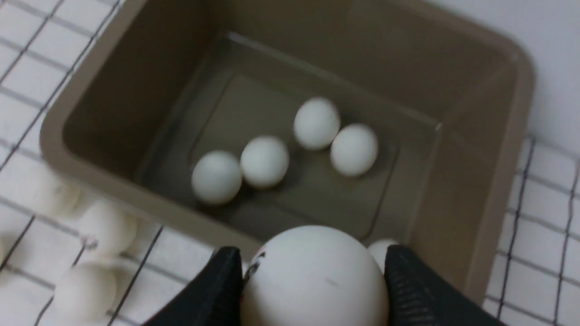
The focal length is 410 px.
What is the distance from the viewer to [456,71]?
346 mm

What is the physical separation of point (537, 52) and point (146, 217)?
31.9 cm

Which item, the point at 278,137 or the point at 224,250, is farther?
the point at 278,137

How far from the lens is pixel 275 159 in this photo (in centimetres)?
32.9

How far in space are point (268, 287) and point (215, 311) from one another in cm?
1.4

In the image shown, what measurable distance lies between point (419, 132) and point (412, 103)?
2.9cm

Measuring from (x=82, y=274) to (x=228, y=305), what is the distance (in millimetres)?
233

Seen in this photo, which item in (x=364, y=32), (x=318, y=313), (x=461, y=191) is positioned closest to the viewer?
(x=318, y=313)

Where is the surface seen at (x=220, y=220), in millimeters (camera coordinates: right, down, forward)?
(-65, 41, 341)

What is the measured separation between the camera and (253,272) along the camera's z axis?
0.101m

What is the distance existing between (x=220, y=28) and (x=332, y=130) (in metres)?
0.154

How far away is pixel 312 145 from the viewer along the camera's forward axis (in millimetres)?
350

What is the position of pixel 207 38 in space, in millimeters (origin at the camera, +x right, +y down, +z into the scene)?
(-86, -125, 389)

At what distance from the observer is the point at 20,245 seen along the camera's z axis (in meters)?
0.323

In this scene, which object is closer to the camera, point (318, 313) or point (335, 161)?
point (318, 313)

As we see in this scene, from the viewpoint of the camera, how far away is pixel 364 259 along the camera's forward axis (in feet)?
0.334

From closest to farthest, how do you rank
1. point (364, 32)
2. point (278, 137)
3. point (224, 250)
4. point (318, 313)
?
point (318, 313)
point (224, 250)
point (364, 32)
point (278, 137)

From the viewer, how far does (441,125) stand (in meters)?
0.393

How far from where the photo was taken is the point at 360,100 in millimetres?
398

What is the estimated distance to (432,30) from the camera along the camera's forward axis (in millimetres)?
322

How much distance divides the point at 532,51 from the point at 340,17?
0.514ft

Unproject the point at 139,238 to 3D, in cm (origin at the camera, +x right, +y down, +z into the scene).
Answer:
(-12.8, 5.5, 33.2)
